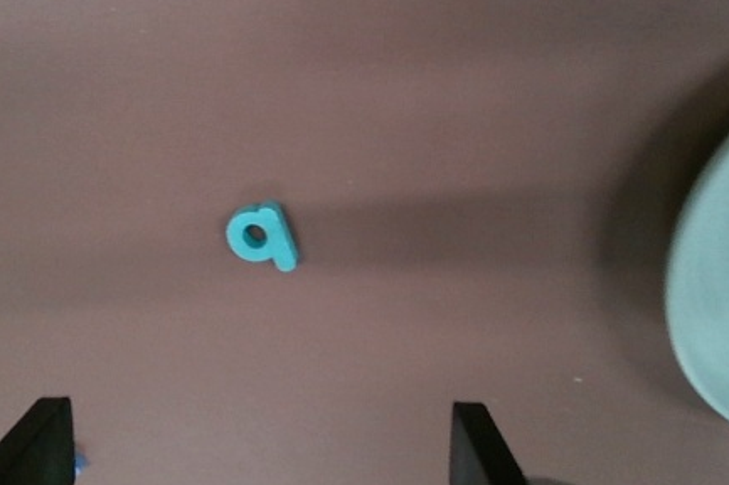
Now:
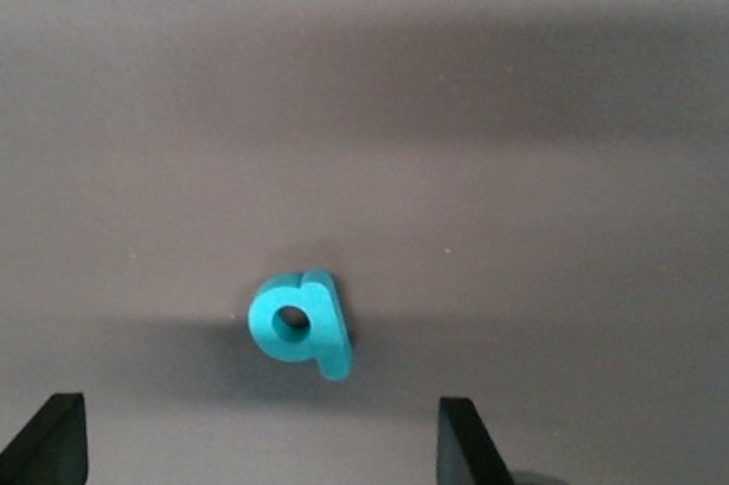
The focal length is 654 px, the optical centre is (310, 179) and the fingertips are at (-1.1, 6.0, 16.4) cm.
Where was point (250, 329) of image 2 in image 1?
[227, 240]
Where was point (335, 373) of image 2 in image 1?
[287, 266]
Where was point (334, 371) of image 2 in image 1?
[286, 265]
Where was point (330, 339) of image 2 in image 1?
[280, 243]
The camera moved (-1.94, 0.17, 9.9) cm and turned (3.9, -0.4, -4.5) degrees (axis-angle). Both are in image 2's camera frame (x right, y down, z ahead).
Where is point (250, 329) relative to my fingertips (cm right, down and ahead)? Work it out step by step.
Match in image 1: (227, 240)
Lens distortion: small
Corrected for the turn = (227, 240) rotated by (-3.9, 0.4, 4.5) degrees = (225, 279)
Parallax in y = 279 - 329 = -50 px
Pixels from centre = 279 - 179 = 100 px
Depth = (focal length * move down - pixels from centre * move ahead) / parallax = (654 * 0.17 - 100 * 9.9) / (-50) = (111.18 - 990) / (-50) = -878.82 / (-50) = 17.6 cm
Right of the camera = (x - centre x) * depth / focal length = (250 - 310) * 17.6 / 654 = -1.6 cm
Down from the camera = (y - centre y) * depth / focal length = (329 - 179) * 17.6 / 654 = 4.0 cm
Offset = (right, down, depth) - fingertips = (-1.6, 4.0, 17.6) - (-1.1, 6.0, 16.4) = (-0.5, -2.0, 1.2) cm
If I closed now, would that point be between the fingertips? maybe
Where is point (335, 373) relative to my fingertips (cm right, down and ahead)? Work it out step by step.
Match in image 1: (287, 266)
Lens distortion: small
Corrected for the turn = (287, 266) rotated by (-3.9, 0.4, 4.5) degrees = (283, 310)
Parallax in y = 310 - 373 = -63 px
Pixels from centre = 310 - 179 = 131 px
Depth = (focal length * move down - pixels from centre * move ahead) / parallax = (654 * 0.17 - 131 * 9.9) / (-63) = (111.18 - 1296.9) / (-63) = -1185.72 / (-63) = 18.8 cm
Right of the camera = (x - centre x) * depth / focal length = (335 - 310) * 18.8 / 654 = 0.7 cm
Down from the camera = (y - centre y) * depth / focal length = (373 - 179) * 18.8 / 654 = 5.6 cm
Offset = (right, down, depth) - fingertips = (0.7, 5.6, 18.8) - (-1.1, 6.0, 16.4) = (1.8, -0.4, 2.4) cm
If I closed now, would that point be between the fingertips? no
